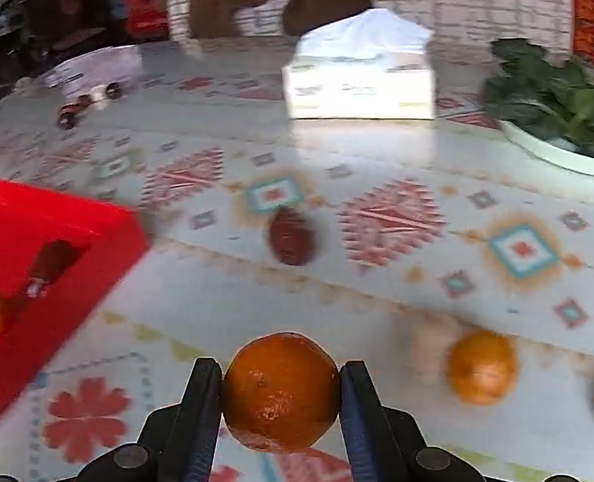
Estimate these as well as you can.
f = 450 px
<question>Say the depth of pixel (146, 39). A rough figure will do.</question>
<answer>102 inches</answer>
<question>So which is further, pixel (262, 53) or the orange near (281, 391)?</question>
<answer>pixel (262, 53)</answer>
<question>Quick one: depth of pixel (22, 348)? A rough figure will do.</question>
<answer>9 inches</answer>
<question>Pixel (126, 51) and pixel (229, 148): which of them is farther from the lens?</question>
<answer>pixel (126, 51)</answer>
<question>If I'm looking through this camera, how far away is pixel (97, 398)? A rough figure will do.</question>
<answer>8 inches</answer>
